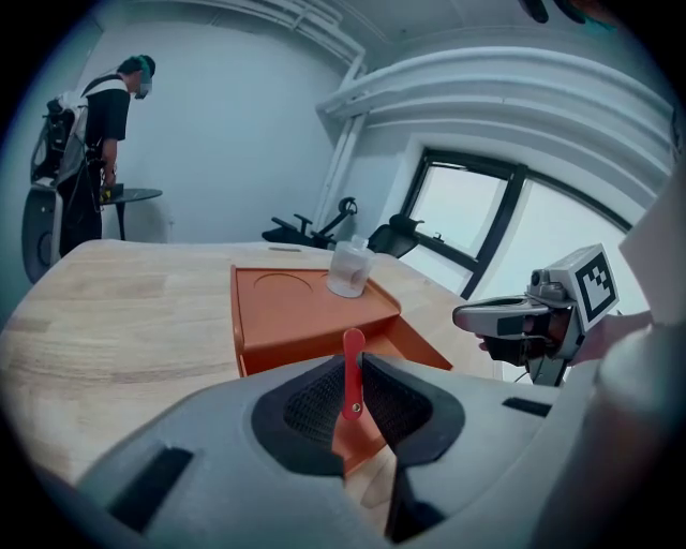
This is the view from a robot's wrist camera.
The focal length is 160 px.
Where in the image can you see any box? 312,311
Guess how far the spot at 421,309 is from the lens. 47 centimetres
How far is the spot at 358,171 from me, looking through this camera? 164 centimetres
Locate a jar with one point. 349,267
